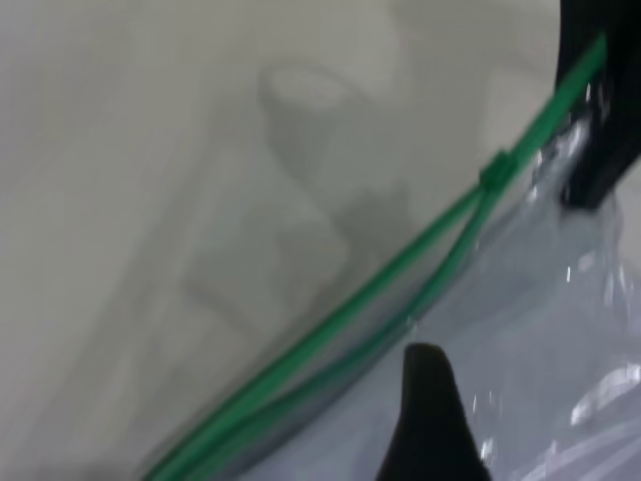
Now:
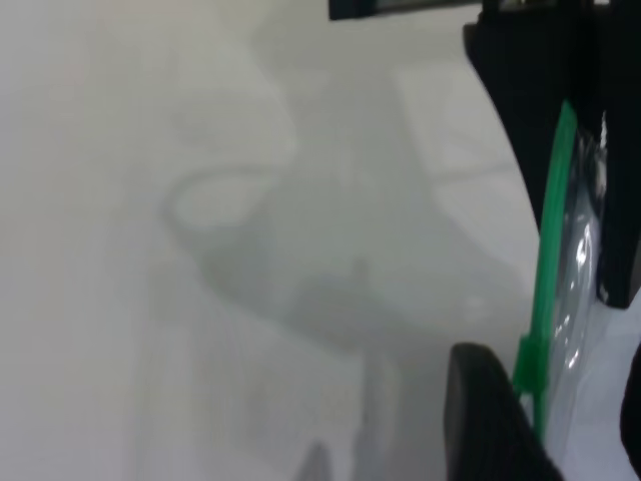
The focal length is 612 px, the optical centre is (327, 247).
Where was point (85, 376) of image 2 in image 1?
[168, 154]
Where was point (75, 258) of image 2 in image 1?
[189, 65]
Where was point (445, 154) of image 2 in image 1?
[511, 117]
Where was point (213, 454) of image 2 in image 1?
[248, 253]
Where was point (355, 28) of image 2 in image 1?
out of view
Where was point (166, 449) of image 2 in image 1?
[213, 233]
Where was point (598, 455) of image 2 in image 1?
[548, 382]
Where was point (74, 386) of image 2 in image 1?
[158, 157]
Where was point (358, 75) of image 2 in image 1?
[464, 28]
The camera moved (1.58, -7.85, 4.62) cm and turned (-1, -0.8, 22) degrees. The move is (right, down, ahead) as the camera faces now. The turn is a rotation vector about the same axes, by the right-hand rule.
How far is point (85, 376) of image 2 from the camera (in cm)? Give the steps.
Same point in image 1: (168, 154)
Lens distortion: small
Corrected for the turn = (168, 154) rotated by (1, 0.8, -22) degrees = (151, 208)
Disparity in y = 208 - 376 = -168 px
Pixels from centre = 208 - 247 = -39 px
Depth = (focal length · move down - pixels from centre · move ahead) / disparity = (612 · (-7.85) - (-39) · 4.62) / (-168) = (-4804.2 - (-180.18)) / (-168) = -4624.02 / (-168) = 27.5 cm
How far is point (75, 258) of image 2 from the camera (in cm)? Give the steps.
Same point in image 1: (189, 65)
Lens distortion: small
Corrected for the turn = (189, 65) rotated by (1, 0.8, -22) degrees = (137, 118)
Disparity in y = 118 - 258 = -140 px
Pixels from centre = 118 - 247 = -129 px
Depth = (focal length · move down - pixels from centre · move ahead) / disparity = (612 · (-7.85) - (-129) · 4.62) / (-140) = (-4804.2 - (-595.98)) / (-140) = -4208.22 / (-140) = 30.1 cm
